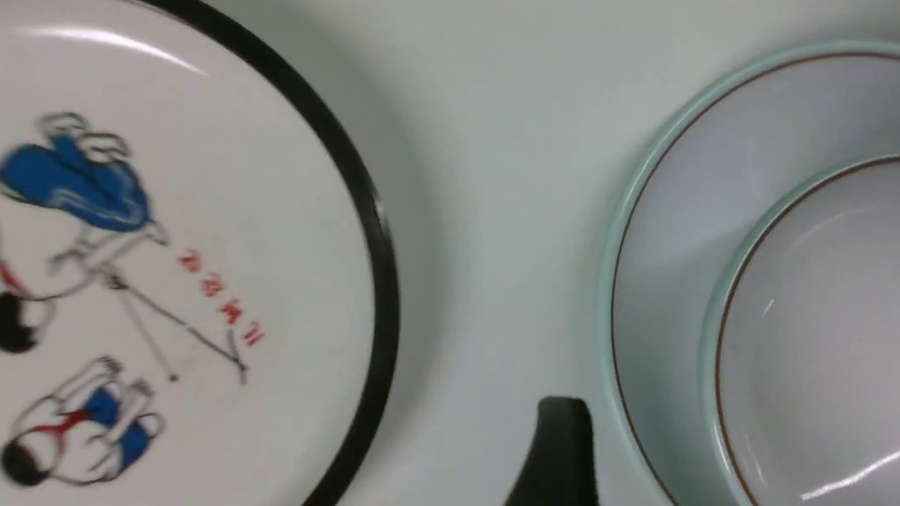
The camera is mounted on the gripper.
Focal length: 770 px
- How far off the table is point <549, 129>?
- 0.0cm
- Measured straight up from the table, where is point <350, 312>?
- 1.6cm
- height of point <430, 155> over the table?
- 0.0cm
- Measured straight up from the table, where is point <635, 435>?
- 2.0cm
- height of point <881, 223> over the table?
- 1.5cm
